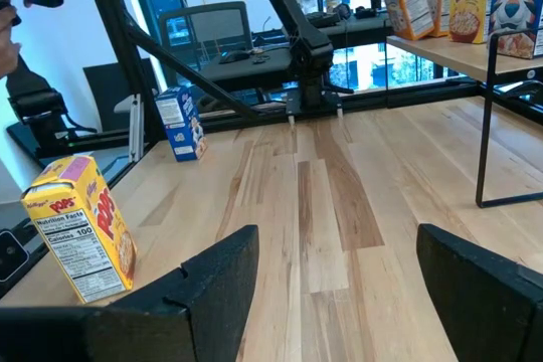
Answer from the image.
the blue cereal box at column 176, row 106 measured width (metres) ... 0.063
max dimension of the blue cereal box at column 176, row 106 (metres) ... 0.127
